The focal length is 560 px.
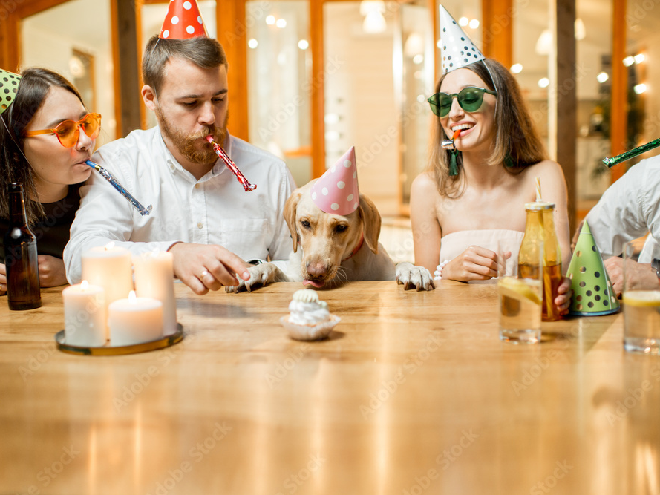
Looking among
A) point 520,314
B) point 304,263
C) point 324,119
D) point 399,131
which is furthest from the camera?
point 399,131

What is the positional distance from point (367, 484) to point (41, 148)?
1.55 meters

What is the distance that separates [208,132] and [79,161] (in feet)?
1.48

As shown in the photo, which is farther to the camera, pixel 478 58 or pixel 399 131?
pixel 399 131

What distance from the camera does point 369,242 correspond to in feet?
6.62

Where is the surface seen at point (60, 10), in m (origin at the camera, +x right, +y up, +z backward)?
(-3.49, 3.08, -7.34)

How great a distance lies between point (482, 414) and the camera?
2.89ft

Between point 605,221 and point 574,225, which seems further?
point 574,225

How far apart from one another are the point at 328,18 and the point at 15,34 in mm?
6059

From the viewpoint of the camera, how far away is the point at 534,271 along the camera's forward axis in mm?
1067

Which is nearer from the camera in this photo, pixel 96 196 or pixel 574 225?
pixel 96 196

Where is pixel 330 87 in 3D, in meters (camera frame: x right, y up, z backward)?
(0.02, 3.29, -11.53)

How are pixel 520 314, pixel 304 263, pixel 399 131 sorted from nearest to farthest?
pixel 520 314 < pixel 304 263 < pixel 399 131

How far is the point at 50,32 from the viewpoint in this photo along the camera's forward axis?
24.4ft

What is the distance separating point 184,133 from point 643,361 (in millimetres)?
1677

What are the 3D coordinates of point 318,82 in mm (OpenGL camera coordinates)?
(-132, 1977, -6677)

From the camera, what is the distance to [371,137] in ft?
38.7

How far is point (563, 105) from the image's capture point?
5039 mm

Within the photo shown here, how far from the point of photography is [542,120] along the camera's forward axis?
7.09 m

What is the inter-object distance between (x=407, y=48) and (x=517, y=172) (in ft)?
21.8

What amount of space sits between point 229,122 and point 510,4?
3610 millimetres

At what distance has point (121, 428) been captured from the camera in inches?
35.7

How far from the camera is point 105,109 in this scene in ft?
24.8
